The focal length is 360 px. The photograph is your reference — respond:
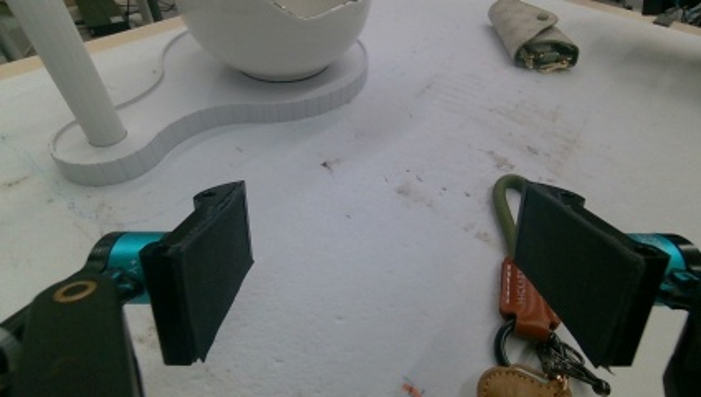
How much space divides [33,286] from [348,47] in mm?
224

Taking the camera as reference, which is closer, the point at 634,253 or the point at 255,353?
the point at 634,253

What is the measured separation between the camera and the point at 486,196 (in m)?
0.216

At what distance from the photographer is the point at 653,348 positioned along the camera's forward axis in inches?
6.15

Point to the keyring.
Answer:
(521, 305)

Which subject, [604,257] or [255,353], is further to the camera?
[255,353]

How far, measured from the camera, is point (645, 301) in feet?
0.221

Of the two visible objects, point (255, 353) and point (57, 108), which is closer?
point (255, 353)

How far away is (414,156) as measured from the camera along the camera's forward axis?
23.7 centimetres

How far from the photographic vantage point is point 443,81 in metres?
0.312

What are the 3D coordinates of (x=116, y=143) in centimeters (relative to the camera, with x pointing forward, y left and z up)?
(20.8, 13.7, 3.2)

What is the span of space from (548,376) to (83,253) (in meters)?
0.210

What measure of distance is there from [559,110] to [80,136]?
34.3cm

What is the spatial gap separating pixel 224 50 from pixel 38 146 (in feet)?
0.420

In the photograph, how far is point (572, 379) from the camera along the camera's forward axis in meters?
0.144

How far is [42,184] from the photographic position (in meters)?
0.199

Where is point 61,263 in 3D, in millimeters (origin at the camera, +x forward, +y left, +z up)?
(165, 134, -30)

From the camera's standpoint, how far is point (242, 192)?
3.86 inches
